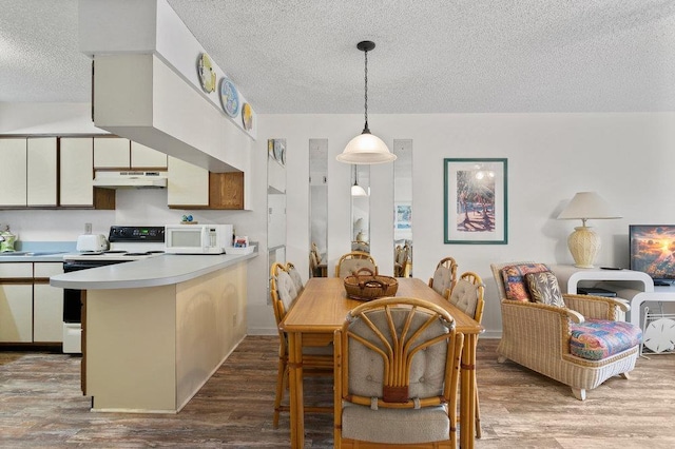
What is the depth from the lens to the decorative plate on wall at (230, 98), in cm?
300.9
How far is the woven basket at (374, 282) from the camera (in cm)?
220.3
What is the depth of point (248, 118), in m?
3.54
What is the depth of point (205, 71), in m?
2.50
